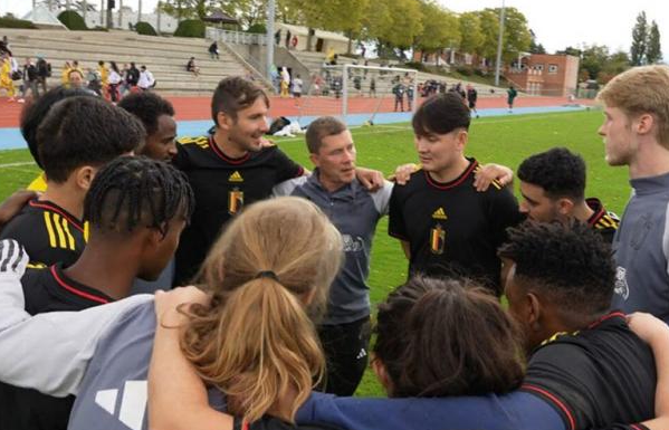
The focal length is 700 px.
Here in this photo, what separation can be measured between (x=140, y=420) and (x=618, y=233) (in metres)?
2.17

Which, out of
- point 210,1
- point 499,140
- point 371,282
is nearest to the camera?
point 371,282

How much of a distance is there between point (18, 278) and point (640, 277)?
224 cm

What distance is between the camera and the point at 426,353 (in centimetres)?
171

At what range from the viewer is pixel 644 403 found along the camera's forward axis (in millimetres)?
1891

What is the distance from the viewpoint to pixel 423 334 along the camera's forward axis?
5.67 feet

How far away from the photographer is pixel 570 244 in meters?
2.26

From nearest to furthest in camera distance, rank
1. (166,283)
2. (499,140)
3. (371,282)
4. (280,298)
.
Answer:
(280,298)
(166,283)
(371,282)
(499,140)

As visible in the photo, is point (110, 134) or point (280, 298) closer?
point (280, 298)

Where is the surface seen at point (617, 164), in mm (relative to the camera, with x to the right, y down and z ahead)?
(1231, -219, 3011)

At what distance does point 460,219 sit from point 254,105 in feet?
5.04

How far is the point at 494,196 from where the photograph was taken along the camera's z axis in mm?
3866

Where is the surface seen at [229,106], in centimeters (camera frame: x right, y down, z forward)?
(-66, -68, 441)

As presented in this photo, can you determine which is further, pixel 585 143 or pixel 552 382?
pixel 585 143

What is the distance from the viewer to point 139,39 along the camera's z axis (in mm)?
46363

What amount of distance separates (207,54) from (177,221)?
159ft

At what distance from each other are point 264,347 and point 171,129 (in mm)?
2895

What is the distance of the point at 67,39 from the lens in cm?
4133

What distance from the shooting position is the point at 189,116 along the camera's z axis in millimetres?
27021

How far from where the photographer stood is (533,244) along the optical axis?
7.57 ft

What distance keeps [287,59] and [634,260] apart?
5318cm

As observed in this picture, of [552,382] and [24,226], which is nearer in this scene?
[552,382]

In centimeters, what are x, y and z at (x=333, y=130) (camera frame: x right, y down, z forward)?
(-1, -51, 419)
